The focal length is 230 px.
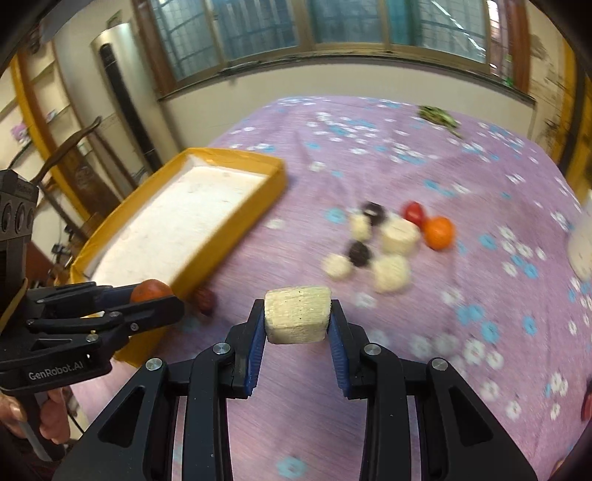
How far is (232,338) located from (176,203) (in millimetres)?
316

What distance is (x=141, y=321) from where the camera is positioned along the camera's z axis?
0.100 m

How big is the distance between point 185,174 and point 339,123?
336mm

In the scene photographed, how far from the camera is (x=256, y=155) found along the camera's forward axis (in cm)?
30.9

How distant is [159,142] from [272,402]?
78.51 inches

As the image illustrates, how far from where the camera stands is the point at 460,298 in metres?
0.167

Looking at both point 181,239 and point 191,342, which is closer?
point 191,342

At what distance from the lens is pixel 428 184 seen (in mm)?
266

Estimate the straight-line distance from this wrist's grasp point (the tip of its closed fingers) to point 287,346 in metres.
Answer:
0.065

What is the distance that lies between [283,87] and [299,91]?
109 millimetres

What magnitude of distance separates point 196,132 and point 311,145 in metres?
1.711

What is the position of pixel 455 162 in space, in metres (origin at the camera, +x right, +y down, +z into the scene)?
(0.270, -0.140, 0.292)

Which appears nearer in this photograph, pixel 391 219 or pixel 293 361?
pixel 293 361

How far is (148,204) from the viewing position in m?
0.341

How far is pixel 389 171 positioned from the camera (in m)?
0.295

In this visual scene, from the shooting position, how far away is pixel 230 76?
45.73 inches

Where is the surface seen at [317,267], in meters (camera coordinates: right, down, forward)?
(0.023, 0.020, 0.219)

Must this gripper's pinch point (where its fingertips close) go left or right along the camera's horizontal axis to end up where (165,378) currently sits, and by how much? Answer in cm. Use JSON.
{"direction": "left", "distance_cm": 4.5}

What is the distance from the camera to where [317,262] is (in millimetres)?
223

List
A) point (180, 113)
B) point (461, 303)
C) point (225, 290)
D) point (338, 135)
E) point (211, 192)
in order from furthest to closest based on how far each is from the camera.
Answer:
point (180, 113) > point (338, 135) > point (211, 192) > point (225, 290) > point (461, 303)

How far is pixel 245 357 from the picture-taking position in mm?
73

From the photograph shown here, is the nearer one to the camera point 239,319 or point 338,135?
point 239,319

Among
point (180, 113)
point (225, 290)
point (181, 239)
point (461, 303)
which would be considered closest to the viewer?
point (461, 303)

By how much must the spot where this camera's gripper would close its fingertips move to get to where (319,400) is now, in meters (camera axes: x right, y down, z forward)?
(0.018, 0.079, 0.013)

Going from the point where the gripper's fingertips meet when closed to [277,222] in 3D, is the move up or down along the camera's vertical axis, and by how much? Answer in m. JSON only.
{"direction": "up", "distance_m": 0.065}

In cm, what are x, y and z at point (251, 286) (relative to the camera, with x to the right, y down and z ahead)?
(-4.2, 3.9, 21.9)

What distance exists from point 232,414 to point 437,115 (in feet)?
2.101
